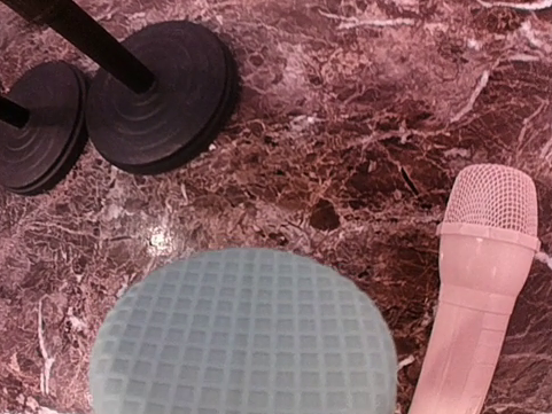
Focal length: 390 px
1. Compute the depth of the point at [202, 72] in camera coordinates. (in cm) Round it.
around 22 cm
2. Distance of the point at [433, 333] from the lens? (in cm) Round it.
around 16 cm
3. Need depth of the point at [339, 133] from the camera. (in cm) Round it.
around 21 cm
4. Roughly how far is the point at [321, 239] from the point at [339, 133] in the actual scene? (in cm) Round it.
around 6 cm
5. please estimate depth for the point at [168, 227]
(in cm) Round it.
around 23 cm
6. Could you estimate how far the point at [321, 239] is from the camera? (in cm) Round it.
around 21 cm
